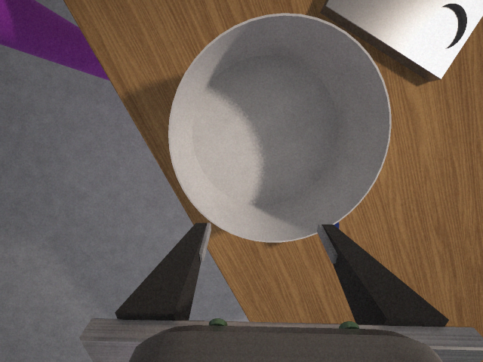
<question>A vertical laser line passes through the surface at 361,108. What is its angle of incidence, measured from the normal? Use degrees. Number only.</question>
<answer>88</answer>
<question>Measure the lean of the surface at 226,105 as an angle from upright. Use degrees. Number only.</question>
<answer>90</answer>
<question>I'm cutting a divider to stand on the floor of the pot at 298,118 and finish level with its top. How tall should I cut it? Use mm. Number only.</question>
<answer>91</answer>
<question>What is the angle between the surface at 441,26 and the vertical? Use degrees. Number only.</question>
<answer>90</answer>
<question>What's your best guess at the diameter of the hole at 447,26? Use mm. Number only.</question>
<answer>47</answer>
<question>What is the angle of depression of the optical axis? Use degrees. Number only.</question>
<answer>74</answer>
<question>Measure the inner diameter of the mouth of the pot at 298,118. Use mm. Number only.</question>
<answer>209</answer>
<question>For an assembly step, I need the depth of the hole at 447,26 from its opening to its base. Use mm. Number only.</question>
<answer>6</answer>
